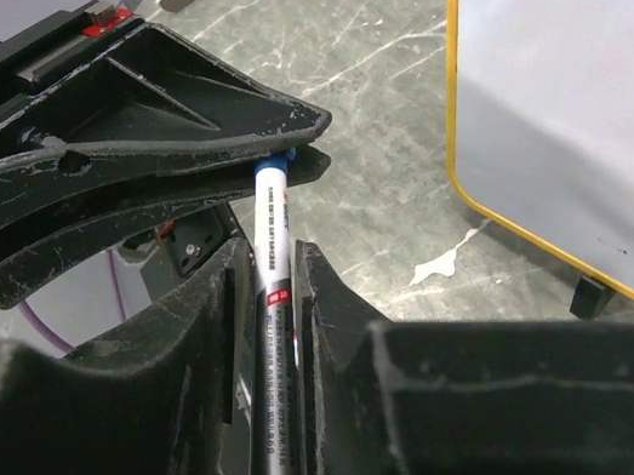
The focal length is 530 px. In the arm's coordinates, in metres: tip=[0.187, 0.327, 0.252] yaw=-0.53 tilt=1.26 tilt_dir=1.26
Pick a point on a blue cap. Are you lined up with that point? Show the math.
Blue cap: at (276, 161)
Spot straight below the gripper: (499, 312)
Offset right in the picture ~ -0.006 m
Offset up in the picture ~ 0.031 m
Picture right, in the arm's axes = (cos(yaw), sin(yaw)) = (cos(-0.53), sin(-0.53)) = (0.863, -0.506)
Picture up, in the arm's axes = (-sin(yaw), cos(yaw)) = (0.506, 0.863)
Move = offset right * picture right + offset up * picture up = -0.006 * (0.863, -0.506) + 0.031 * (0.506, 0.863) = (0.011, 0.030) m
New position = tip + move = (0.187, 0.327) + (0.011, 0.030) = (0.198, 0.357) m
Length of the move = sqrt(0.011**2 + 0.030**2) = 0.032 m
Lined up (within 0.02 m)? 0.032 >= 0.02, so no
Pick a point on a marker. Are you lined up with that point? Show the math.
Marker: at (276, 438)
Spot straight below the gripper: (499, 312)
Offset right in the picture ~ 0.028 m, after correcting for the viewing angle (in raw pixels, the point is left of the landing spot)
Offset up in the picture ~ -0.043 m
Picture right, in the arm's axes = (cos(yaw), sin(yaw)) = (cos(-0.53), sin(-0.53)) = (0.863, -0.506)
Picture up, in the arm's axes = (-sin(yaw), cos(yaw)) = (0.506, 0.863)
Move = offset right * picture right + offset up * picture up = 0.028 * (0.863, -0.506) + (-0.043) * (0.506, 0.863) = (0.002, -0.051) m
New position = tip + move = (0.187, 0.327) + (0.002, -0.051) = (0.189, 0.276) m
Length of the move = sqrt(0.002**2 + (-0.051)**2) = 0.051 m
Lined up (within 0.02 m)? 0.051 >= 0.02, so no
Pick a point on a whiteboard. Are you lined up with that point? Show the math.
Whiteboard: at (623, 95)
Spot straight below the gripper: (499, 312)
Offset right in the picture ~ 0.090 m
Offset up in the picture ~ 0.075 m
Picture right, in the arm's axes = (cos(yaw), sin(yaw)) = (cos(-0.53), sin(-0.53)) = (0.863, -0.506)
Picture up, in the arm's axes = (-sin(yaw), cos(yaw)) = (0.506, 0.863)
Move = offset right * picture right + offset up * picture up = 0.090 * (0.863, -0.506) + 0.075 * (0.506, 0.863) = (0.116, 0.019) m
New position = tip + move = (0.187, 0.327) + (0.116, 0.019) = (0.303, 0.346) m
Length of the move = sqrt(0.116**2 + 0.019**2) = 0.118 m
Lined up (within 0.02 m)? 0.118 >= 0.02, so no
